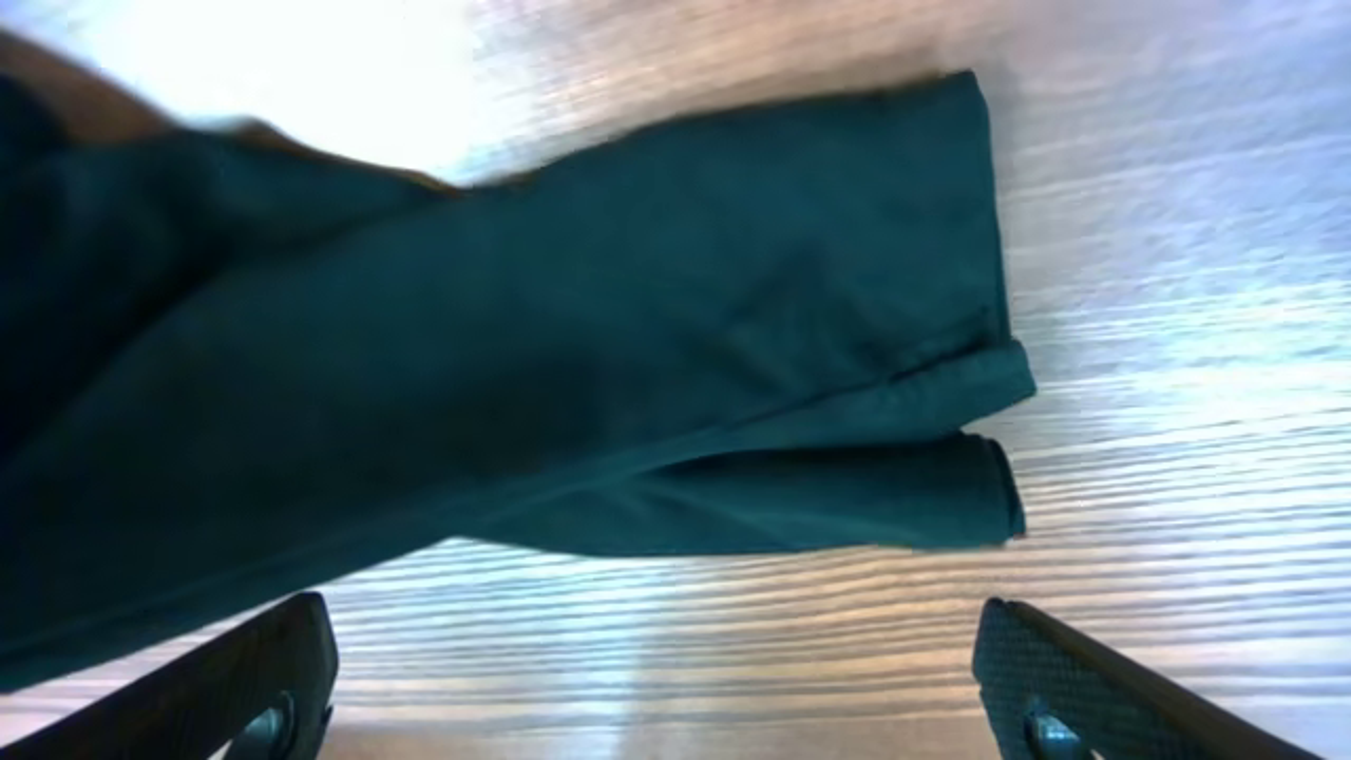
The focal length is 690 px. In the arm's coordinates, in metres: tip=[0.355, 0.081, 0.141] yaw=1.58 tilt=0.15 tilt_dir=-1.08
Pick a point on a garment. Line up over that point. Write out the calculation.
Garment: pixel (655, 351)
Where the gripper would land: (730, 276)
Gap right in the image ≈ -0.024 m
Gap up in the image ≈ -0.027 m
Image right, in the arm's axes = (cos(yaw), sin(yaw)) = (cos(1.58), sin(1.58)) = (-0.009, 1.000)
Image up, in the arm's axes = (-sin(yaw), cos(yaw)) = (-1.000, -0.009)
Move = gap right · image right + gap up · image up = -0.024 · (-0.009, 1.000) + (-0.027) · (-1.000, -0.009) = (0.027, -0.024) m
Goal = tip + move = (0.355, 0.081) + (0.027, -0.024) = (0.382, 0.057) m
Length of the move = √(0.027² + (-0.024)²) = 0.036 m
Lined up already (within 0.02 m)? 0.036 ≥ 0.02, so no
